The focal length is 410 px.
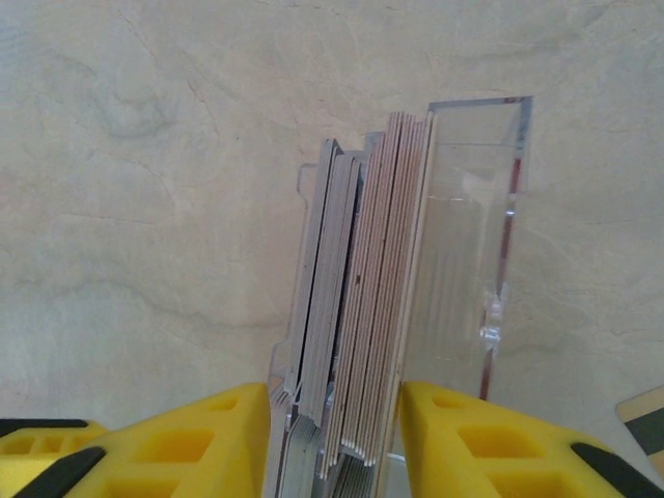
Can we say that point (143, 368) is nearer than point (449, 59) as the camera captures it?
No

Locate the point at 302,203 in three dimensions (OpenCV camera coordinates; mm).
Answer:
(-13, -25, 224)

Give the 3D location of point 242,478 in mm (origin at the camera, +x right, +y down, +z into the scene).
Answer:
(-15, 40, 70)

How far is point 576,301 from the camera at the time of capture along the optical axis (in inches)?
6.53

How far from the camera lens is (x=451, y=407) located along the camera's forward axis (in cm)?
7.7

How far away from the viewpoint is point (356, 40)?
0.22 meters

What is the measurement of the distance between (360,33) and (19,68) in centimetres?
33.0

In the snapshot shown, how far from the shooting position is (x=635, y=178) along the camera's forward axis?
0.16 meters

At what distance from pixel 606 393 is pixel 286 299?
0.494ft

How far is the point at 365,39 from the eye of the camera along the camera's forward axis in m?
0.22

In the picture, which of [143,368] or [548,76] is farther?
[143,368]

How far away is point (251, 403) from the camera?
0.260ft

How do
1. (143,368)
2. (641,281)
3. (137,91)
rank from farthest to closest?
(137,91)
(143,368)
(641,281)

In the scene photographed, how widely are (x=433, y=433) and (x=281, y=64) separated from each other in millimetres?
224

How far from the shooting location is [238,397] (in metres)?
0.08

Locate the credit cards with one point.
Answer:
(363, 311)

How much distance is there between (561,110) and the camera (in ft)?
0.57
